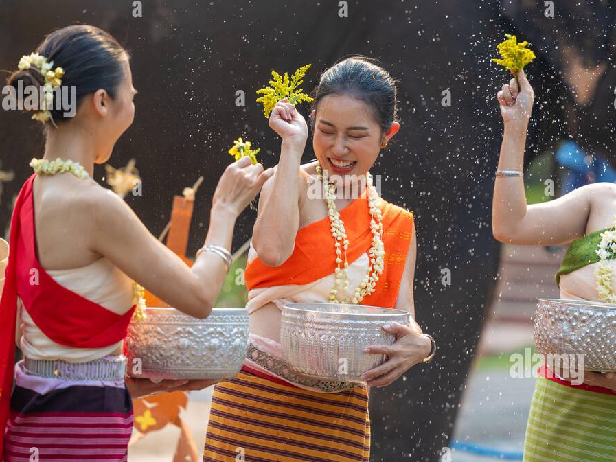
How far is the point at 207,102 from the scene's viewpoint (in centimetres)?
363

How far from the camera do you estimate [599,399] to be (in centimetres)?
239

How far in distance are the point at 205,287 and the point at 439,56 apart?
193 centimetres

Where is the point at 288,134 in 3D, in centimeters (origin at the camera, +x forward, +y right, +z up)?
(224, -4, 19)

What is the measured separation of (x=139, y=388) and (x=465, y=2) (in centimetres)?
205

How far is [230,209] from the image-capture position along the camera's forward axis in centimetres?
208

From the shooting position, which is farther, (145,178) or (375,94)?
(145,178)

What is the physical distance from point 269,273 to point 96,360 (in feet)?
1.67

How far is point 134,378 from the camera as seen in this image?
2.17 meters

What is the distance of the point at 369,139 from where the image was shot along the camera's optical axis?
2343 millimetres

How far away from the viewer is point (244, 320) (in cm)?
209

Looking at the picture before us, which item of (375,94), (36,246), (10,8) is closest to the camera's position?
(36,246)

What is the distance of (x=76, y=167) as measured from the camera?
196 cm

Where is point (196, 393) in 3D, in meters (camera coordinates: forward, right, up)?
(6.51, -0.64, -0.94)

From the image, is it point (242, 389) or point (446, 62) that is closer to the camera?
point (242, 389)

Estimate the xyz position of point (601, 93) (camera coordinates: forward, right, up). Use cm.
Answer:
(385, 101, 47)

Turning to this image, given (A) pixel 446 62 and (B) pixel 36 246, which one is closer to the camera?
(B) pixel 36 246

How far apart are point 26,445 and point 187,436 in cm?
164

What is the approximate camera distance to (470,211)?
3705mm

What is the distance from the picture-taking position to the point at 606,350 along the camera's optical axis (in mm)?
2174

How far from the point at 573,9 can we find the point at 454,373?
1304mm

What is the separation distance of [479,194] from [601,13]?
78 centimetres

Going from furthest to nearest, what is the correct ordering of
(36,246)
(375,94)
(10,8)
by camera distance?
(10,8), (375,94), (36,246)
